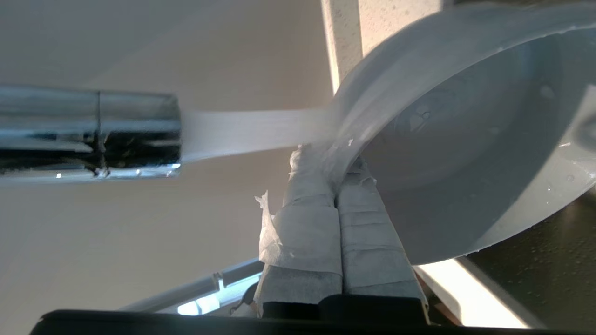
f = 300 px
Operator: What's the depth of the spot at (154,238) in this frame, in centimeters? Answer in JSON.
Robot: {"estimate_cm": 48.8}
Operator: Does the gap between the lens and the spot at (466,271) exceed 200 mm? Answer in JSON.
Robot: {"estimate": true}
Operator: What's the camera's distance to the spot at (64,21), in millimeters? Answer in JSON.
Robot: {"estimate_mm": 335}
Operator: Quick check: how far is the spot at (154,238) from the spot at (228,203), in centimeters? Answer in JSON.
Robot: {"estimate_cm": 13.0}
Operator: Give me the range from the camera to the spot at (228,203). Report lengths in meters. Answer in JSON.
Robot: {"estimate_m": 0.508}
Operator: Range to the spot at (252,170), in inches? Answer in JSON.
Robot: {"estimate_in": 19.6}
